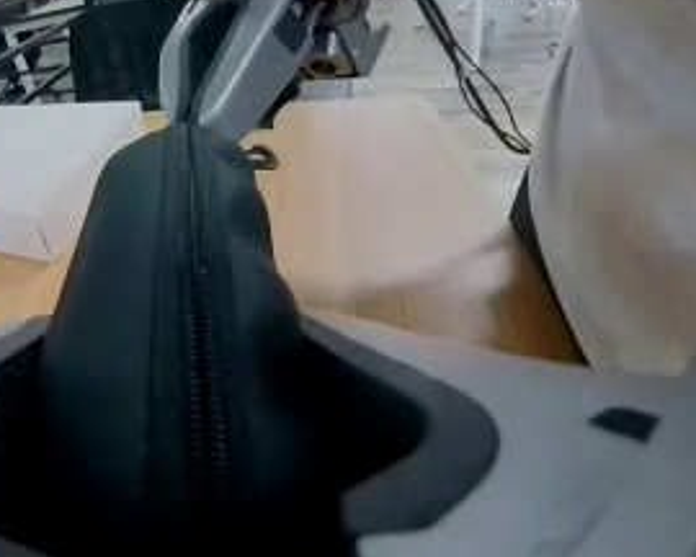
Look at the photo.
* **the point at column 194, row 122 z distance from camera:** 0.14 metres
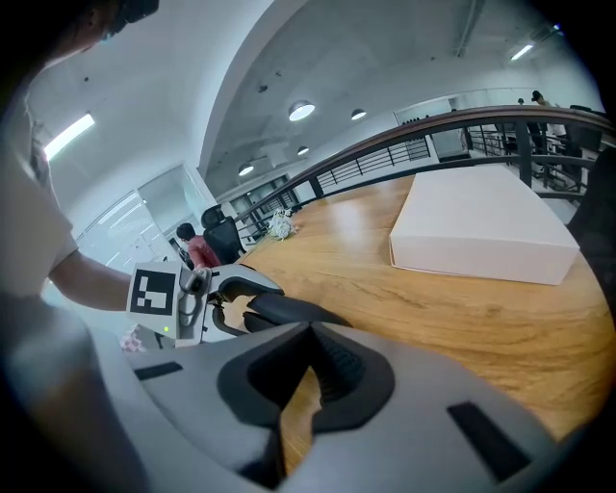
* **the point at column 310, row 332 z distance from camera:** 0.10 metres
